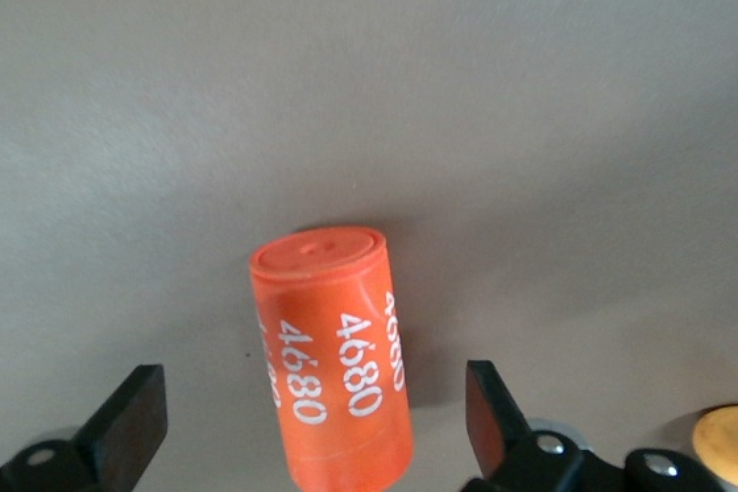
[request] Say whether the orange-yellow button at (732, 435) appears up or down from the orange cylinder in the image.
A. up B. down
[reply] B
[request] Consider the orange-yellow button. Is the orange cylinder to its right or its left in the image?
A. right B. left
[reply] B
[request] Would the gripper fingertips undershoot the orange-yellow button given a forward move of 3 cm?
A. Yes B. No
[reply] B
